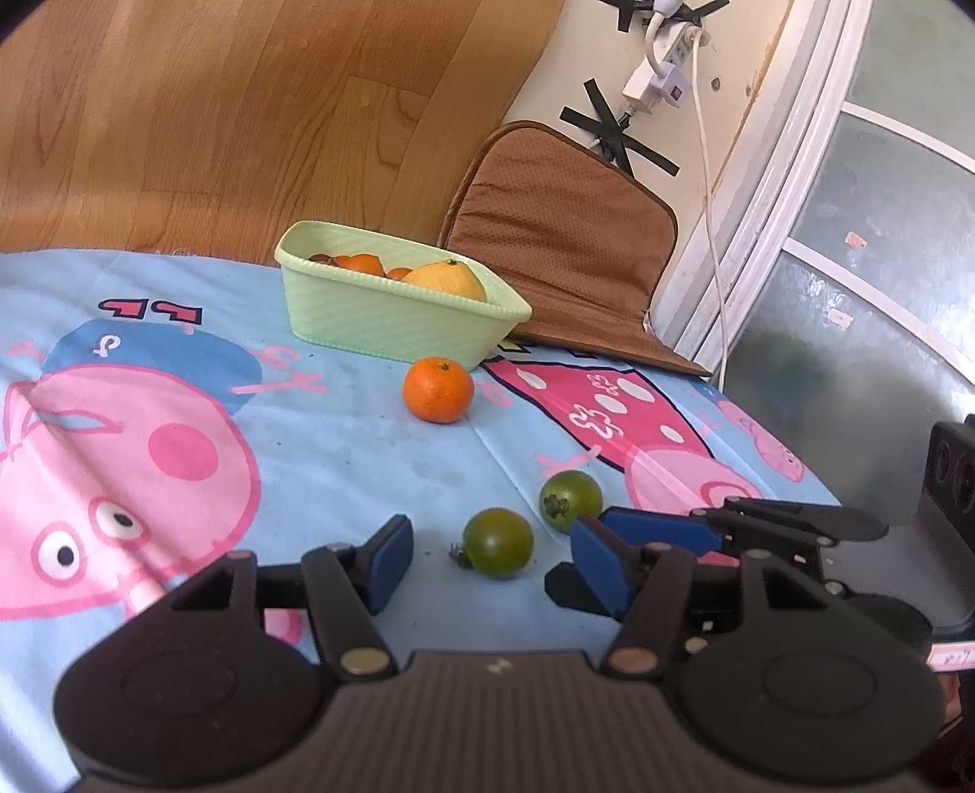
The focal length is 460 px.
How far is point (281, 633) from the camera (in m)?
0.115
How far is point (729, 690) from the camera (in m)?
0.048
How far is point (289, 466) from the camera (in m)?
0.176
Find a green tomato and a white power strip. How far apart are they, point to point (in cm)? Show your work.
Green tomato: at (498, 542), depth ≈ 16.0 cm
White power strip: at (668, 61), depth ≈ 41.4 cm
Gap across the image ≈ 54.3 cm
Depth gap = 41.4 - 16.0 = 25.4 cm
Straight-line distance = sqrt(gap across the image^2 + depth gap^2) = sqrt(54.3^2 + 25.4^2) = 59.9 cm
